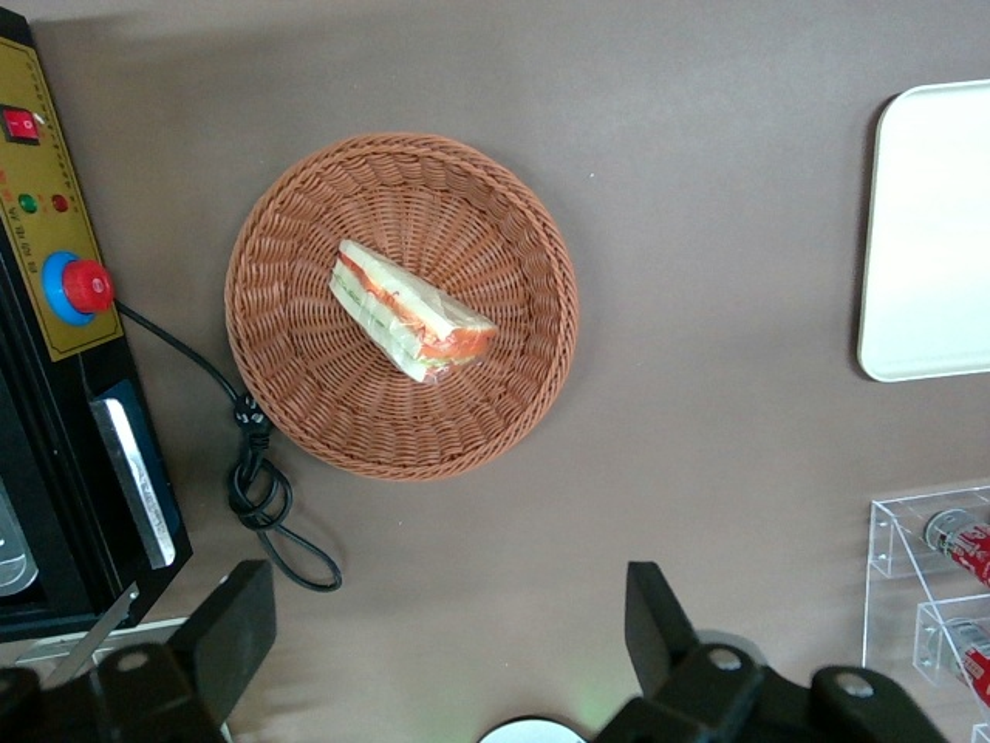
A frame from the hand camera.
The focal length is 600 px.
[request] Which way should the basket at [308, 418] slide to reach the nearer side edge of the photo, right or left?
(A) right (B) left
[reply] B
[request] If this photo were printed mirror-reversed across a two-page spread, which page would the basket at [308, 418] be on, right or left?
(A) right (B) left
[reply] A
